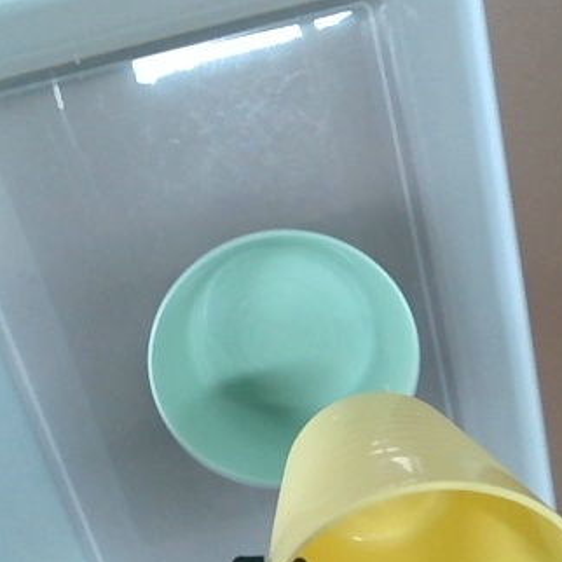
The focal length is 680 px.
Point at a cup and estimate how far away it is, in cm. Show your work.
Pixel: (283, 323)
Opposite edges: (166, 422), (383, 272)
Size in pixels = sqrt((383 - 166)**2 + (422 - 272)**2) = 264 px
Real size ~ 12.8 cm
Distance = focal length * real size / size in pixels = 680 * 12.8 / 264 = 33.0 cm
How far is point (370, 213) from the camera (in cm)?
33.0
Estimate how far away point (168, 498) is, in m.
0.38
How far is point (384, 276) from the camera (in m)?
0.32
